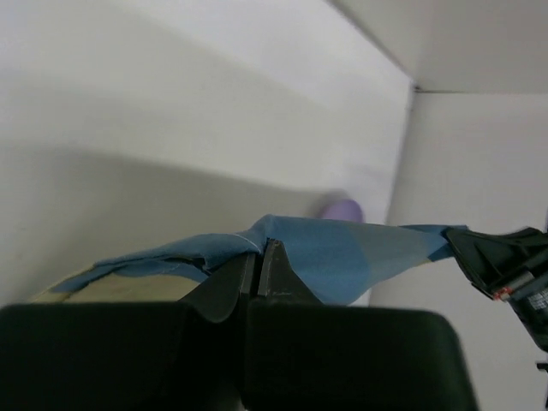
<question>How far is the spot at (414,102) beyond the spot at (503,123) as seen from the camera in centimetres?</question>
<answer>13.8 centimetres</answer>
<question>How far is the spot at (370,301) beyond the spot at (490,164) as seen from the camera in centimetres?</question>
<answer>16.9 centimetres</answer>
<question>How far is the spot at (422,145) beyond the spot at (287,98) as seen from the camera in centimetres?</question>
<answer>40.9 centimetres</answer>
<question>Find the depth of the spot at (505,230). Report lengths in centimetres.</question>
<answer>79.8 centimetres</answer>
